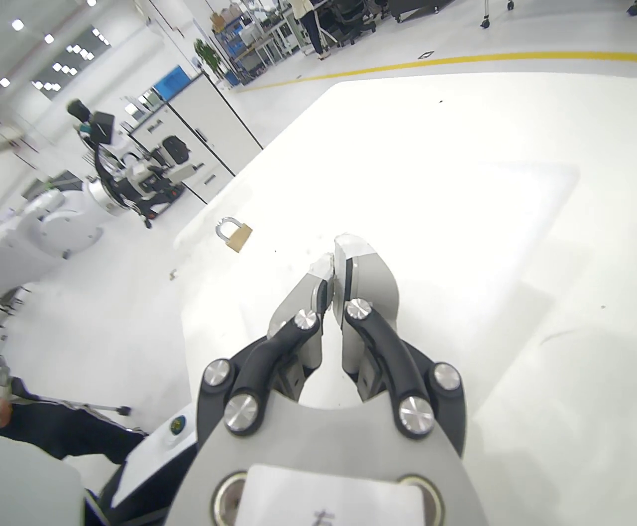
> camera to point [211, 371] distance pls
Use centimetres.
6.8 centimetres.
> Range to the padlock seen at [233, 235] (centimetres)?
38.0 centimetres.
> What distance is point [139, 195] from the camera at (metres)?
0.409 metres.
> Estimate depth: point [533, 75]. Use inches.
11.0 inches.
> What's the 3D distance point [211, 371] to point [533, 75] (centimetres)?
46.0 centimetres.
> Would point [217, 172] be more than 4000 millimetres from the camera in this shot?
No.
